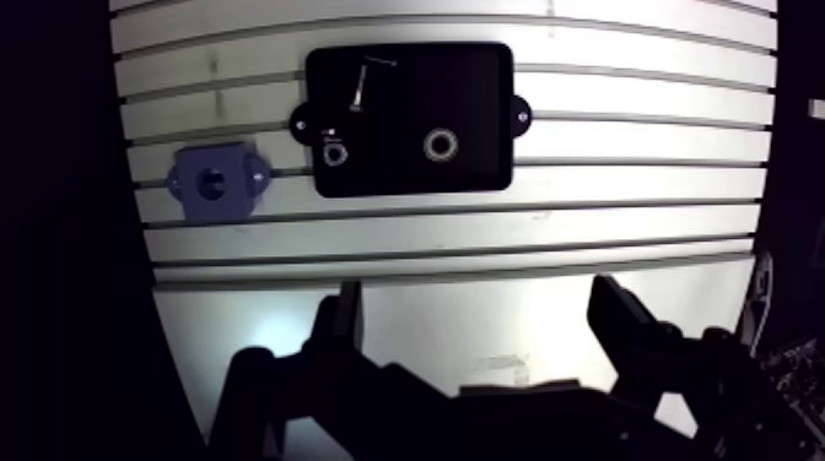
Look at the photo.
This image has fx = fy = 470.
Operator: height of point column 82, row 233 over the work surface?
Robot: roughly 10.2cm
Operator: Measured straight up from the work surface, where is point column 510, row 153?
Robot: roughly 1.6cm
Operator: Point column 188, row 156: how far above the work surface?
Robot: roughly 2.3cm
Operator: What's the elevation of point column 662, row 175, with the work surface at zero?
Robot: roughly 0.0cm
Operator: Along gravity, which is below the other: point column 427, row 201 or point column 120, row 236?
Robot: point column 427, row 201
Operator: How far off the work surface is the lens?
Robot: roughly 47.3cm
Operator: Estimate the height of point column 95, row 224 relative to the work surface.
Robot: roughly 7.7cm
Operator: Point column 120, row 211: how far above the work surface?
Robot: roughly 2.9cm
